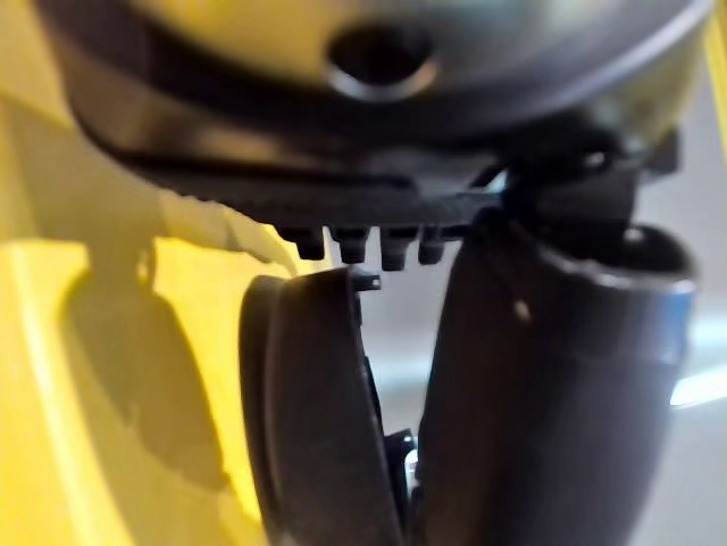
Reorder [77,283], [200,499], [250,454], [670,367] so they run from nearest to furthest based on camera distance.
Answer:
[670,367]
[77,283]
[200,499]
[250,454]

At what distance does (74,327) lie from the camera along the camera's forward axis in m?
0.062

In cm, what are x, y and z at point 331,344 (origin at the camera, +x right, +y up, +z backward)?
(-1.9, -2.1, -13.5)

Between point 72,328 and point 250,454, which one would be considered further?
point 250,454

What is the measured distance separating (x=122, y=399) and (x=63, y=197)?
4.1 centimetres

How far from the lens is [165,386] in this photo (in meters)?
0.084

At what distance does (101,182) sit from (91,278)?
0.076 ft

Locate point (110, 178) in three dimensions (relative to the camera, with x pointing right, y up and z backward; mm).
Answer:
(-62, 26, -79)

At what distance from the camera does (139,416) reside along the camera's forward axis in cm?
7.3

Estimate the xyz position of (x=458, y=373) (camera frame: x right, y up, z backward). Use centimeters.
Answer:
(1.5, -1.5, -6.3)

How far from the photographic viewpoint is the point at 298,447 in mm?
127

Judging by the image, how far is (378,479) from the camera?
0.412ft

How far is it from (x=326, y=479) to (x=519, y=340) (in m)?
0.103

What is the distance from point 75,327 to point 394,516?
11.9 centimetres

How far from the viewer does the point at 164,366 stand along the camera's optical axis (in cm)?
8.5

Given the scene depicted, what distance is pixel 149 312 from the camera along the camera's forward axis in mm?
84

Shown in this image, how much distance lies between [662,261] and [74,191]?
105 mm

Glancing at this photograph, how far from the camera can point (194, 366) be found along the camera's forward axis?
9.8 centimetres

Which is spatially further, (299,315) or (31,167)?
(299,315)

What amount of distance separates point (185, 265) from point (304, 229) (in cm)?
4.0

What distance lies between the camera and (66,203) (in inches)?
2.57

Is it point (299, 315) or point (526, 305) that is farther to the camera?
point (299, 315)

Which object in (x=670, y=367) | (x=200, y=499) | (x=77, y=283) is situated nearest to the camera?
(x=670, y=367)
